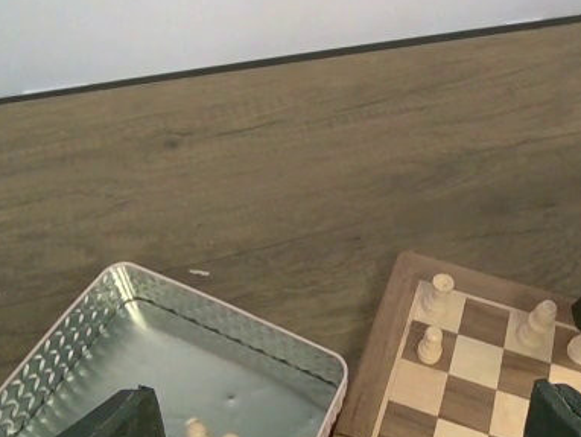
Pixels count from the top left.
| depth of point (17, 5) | 21.6 inches |
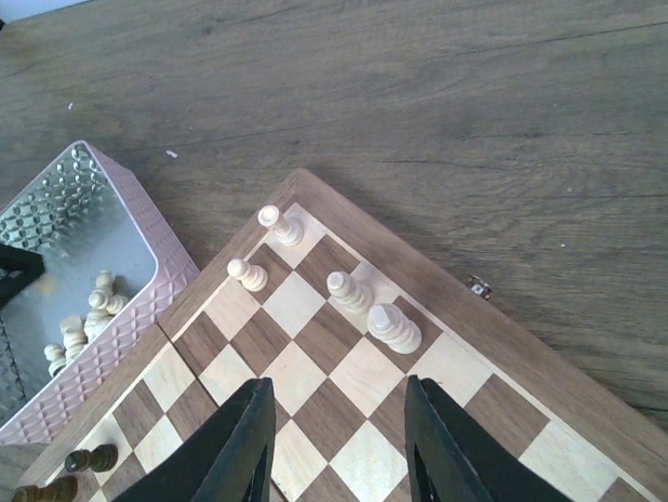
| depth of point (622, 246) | 8.9 inches |
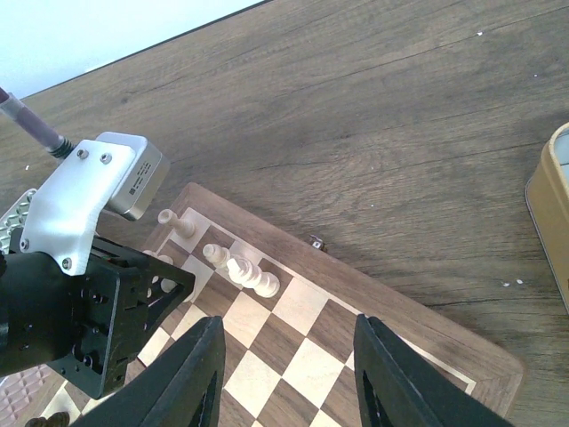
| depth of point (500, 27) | 12.0 inches |
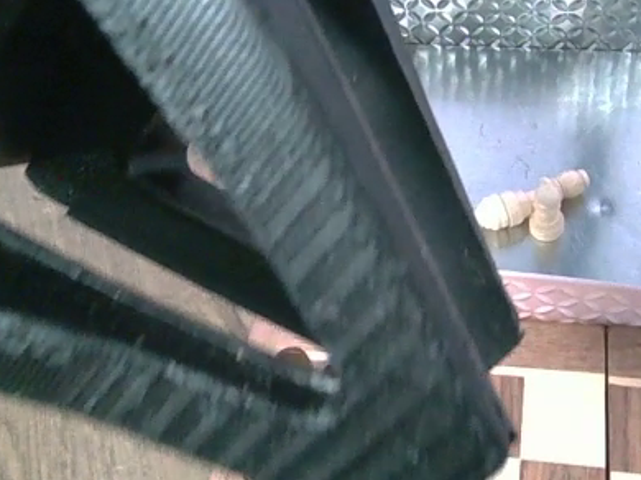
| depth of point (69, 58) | 3.8 inches |
